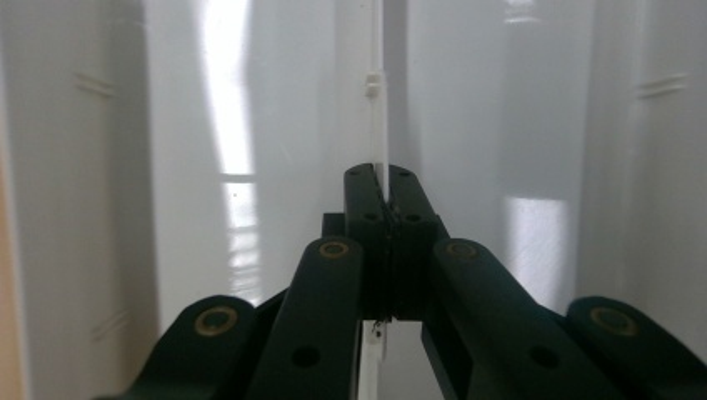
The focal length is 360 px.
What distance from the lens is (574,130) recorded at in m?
0.182

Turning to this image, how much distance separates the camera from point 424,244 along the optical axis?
0.289ft

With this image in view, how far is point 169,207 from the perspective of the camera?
0.617 ft

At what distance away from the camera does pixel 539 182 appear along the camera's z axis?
0.185 m

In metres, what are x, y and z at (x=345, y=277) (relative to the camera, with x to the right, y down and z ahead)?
(-0.002, 0.015, 0.072)

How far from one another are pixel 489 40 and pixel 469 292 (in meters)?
0.157

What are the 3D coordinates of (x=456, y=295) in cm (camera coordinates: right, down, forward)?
(1.9, 1.8, 6.9)

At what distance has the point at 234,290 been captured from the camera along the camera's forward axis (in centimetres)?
19.1

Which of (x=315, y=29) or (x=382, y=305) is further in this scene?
(x=315, y=29)

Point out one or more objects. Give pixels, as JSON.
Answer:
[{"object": "thin pale strip", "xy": [377, 100]}]

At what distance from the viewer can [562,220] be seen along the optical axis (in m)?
0.186

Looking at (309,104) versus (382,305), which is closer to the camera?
(382,305)

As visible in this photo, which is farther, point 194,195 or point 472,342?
point 194,195

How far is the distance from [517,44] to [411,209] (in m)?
0.136

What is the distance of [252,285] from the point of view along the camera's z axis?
190mm

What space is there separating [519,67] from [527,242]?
8.9 centimetres

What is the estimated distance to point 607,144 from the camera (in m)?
0.180

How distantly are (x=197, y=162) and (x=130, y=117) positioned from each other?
40 mm
